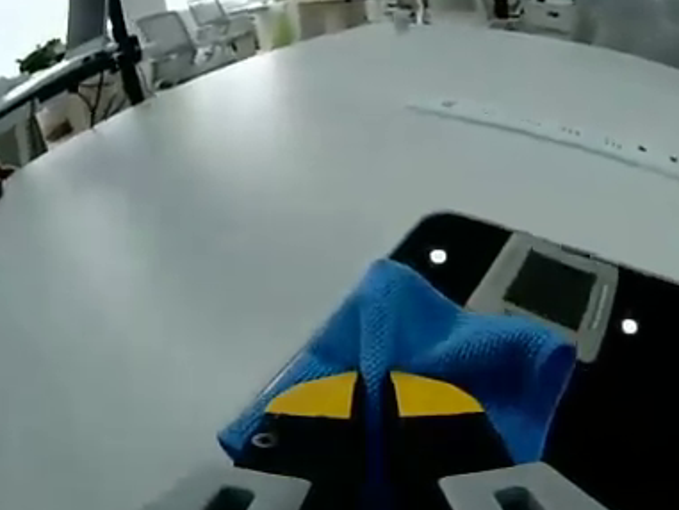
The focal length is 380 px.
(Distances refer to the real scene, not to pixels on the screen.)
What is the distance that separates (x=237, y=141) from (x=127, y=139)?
17.2 centimetres

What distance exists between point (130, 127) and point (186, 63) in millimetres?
2636

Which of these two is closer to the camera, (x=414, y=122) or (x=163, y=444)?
(x=163, y=444)

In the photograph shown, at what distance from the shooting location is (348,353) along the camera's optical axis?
12.5 centimetres

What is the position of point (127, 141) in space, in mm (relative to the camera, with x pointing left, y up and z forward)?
(251, 125, 379)

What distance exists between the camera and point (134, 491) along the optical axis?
4.18 inches

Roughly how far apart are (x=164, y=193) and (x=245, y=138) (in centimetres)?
9.9

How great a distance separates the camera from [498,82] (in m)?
0.396

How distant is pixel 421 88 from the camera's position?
1.284 feet

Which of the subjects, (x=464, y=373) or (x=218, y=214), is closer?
(x=464, y=373)

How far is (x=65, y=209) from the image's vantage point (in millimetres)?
272

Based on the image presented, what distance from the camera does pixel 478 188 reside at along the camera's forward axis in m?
0.229

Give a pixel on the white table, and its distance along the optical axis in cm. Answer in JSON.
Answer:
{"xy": [173, 234], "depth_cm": 22.5}

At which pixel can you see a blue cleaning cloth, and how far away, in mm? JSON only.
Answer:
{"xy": [449, 350], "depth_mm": 111}

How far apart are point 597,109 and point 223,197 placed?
389 mm

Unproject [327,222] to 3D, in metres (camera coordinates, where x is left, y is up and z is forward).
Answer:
(0.007, 0.019, 0.220)

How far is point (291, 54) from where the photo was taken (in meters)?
0.627

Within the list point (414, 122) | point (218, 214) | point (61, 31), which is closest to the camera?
point (218, 214)

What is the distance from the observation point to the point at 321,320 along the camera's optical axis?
0.543 ft

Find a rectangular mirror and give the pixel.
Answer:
(654, 377)
